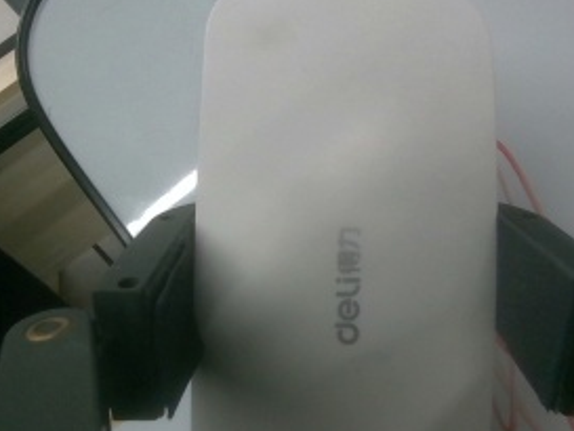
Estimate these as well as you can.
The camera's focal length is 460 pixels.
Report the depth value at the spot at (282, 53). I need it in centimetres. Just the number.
9.2
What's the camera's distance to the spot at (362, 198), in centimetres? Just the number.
9.0
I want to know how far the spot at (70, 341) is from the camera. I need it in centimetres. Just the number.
6.5
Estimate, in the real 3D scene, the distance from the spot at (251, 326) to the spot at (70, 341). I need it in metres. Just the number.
0.035
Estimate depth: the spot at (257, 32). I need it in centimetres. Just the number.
9.2
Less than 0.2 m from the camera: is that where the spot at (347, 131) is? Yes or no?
yes
